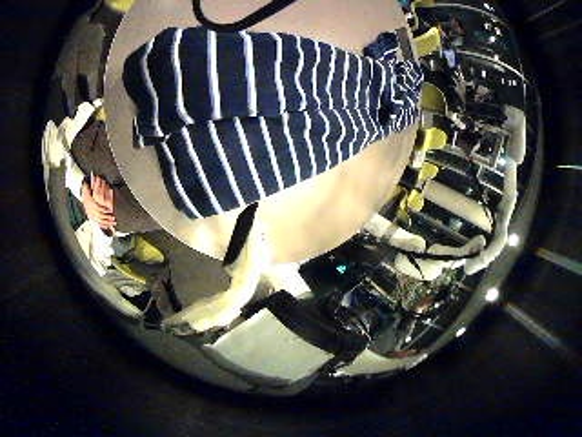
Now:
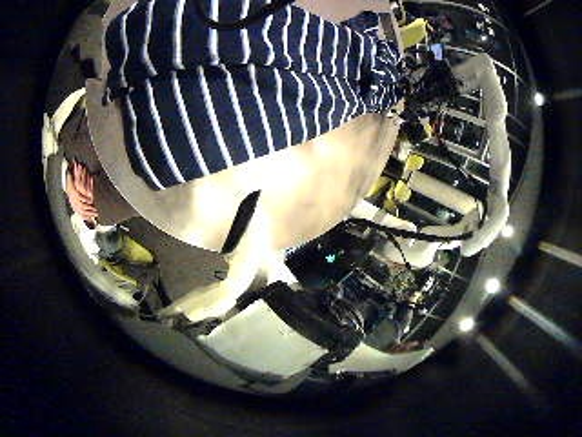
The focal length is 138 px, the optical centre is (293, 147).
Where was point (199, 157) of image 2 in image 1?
[237, 192]
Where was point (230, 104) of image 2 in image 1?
[264, 146]
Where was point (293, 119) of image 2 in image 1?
[319, 152]
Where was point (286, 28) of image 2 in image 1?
[315, 68]
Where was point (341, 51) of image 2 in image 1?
[364, 85]
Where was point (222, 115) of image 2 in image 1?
[258, 156]
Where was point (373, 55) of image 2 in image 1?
[393, 84]
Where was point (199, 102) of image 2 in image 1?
[235, 145]
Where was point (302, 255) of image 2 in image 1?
[315, 266]
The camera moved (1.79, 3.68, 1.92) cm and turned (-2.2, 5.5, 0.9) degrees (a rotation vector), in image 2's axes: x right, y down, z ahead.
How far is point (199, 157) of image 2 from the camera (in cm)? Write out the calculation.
In image 1: (237, 192)
Lens distortion: too large to triangulate
Estimated depth ≈ 12.3 cm
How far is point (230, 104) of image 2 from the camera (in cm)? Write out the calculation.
In image 1: (264, 146)
Lens distortion: small
Without the rotation = (264, 146) rotated by (2.2, -5.5, -0.9) degrees = (250, 141)
Shift in y = 141 - 104 = 37 px
Pixels from centre = 141 - 147 = -6 px
Depth = (focal length * move down - pixels from centre * move ahead) / shift = (138 * 3.68 - (-6) * 1.92) / 37 = (507.84 - (-11.52)) / 37 = 519.36 / 37 = 14.0 cm
